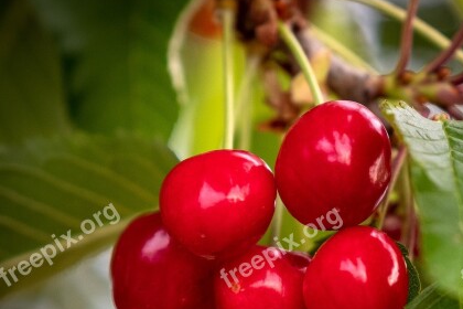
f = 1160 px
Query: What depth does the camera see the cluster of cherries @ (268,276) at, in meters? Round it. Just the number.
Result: 0.20
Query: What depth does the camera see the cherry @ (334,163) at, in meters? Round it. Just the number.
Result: 0.19
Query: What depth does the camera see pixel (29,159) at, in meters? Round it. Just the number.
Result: 0.25
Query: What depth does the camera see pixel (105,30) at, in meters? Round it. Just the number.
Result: 0.30
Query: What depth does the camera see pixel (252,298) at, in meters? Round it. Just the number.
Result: 0.20
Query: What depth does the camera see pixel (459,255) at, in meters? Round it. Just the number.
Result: 0.17
